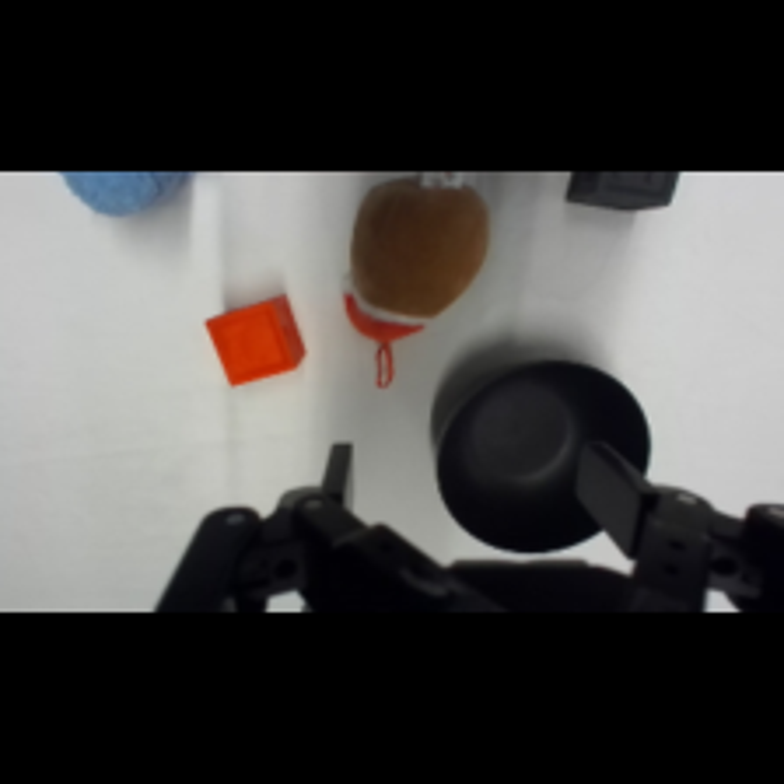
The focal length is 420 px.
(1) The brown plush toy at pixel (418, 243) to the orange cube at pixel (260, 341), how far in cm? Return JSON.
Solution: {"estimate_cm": 14}
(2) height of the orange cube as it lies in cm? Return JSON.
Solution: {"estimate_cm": 5}
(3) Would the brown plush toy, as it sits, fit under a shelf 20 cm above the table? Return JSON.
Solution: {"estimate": true}
